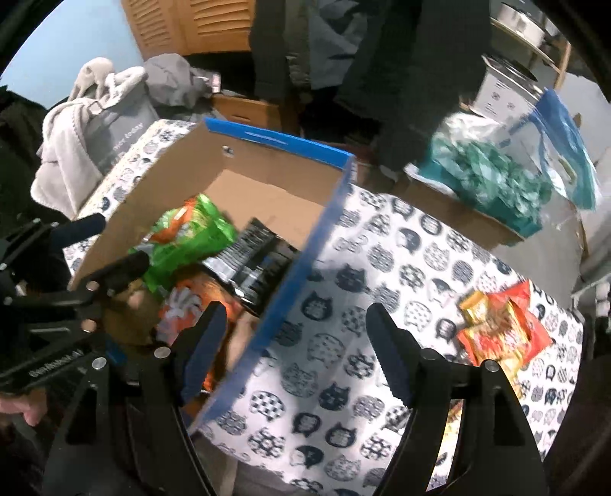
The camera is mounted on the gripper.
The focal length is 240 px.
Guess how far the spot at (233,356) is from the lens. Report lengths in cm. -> 25.3 cm
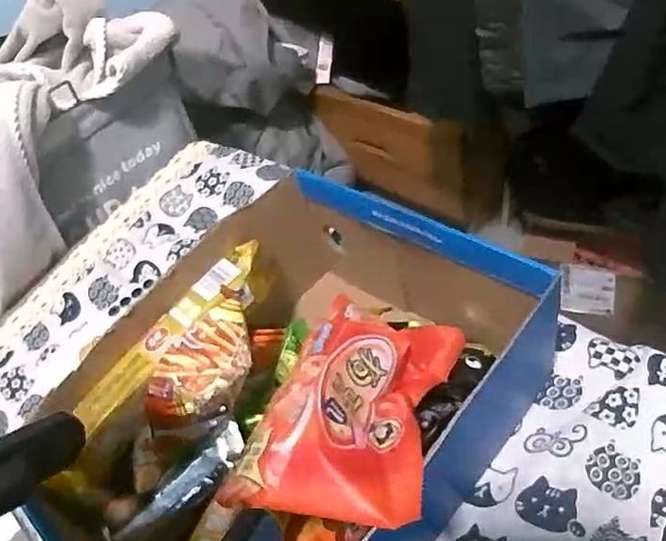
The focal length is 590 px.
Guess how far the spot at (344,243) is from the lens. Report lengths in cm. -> 47.0 cm
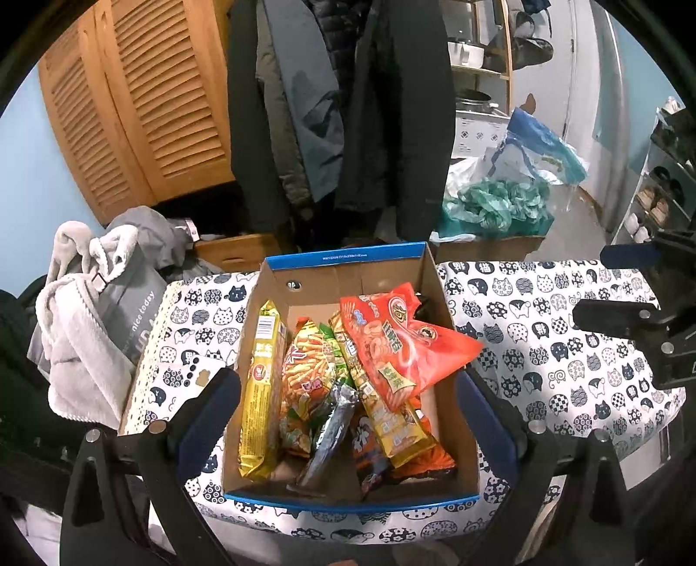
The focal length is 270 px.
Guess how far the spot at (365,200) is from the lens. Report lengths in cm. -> 65.9 cm
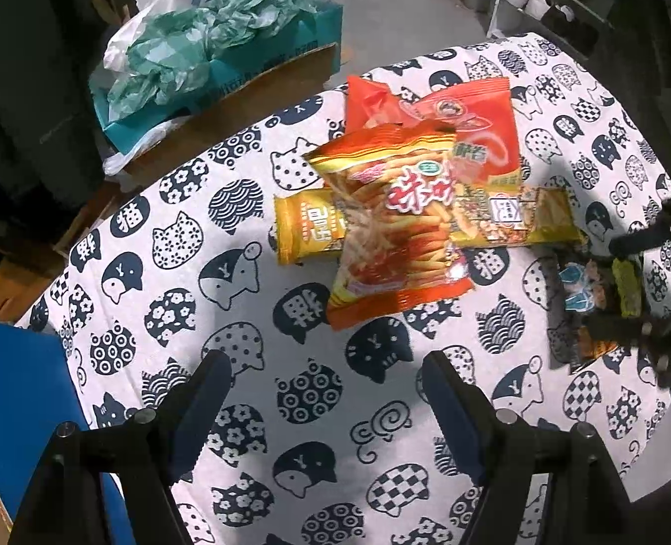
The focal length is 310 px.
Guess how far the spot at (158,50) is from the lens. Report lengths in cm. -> 20.5 cm
